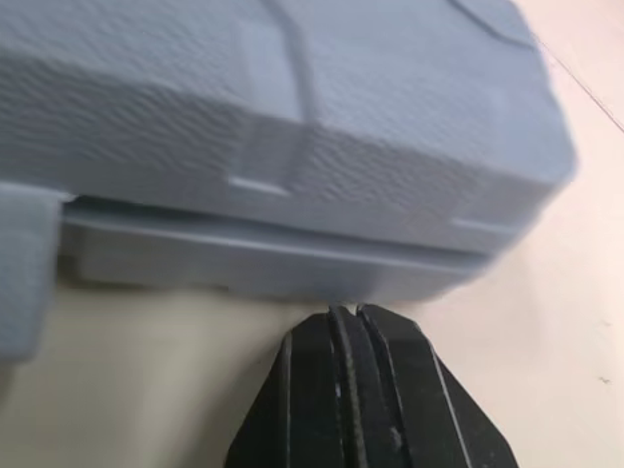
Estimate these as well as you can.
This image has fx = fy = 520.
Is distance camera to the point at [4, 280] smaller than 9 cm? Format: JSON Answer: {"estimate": true}
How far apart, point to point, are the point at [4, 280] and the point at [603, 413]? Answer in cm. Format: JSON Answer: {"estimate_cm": 11.9}
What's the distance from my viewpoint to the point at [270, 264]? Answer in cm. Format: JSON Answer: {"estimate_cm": 7.5}
